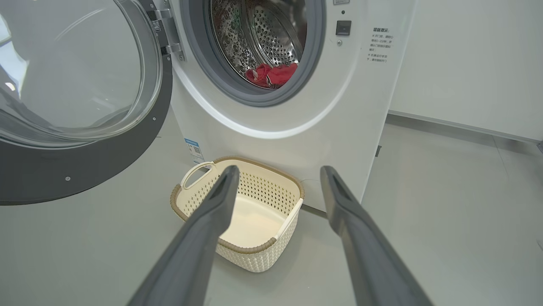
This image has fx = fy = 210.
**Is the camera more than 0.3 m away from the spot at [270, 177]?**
yes

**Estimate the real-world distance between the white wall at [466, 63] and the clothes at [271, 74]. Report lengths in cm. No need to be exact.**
76 cm

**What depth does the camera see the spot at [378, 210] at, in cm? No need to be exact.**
63 cm

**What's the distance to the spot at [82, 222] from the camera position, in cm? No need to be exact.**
64 cm

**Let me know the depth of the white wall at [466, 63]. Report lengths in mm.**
726 mm

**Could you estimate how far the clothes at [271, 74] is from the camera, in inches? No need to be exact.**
20 in

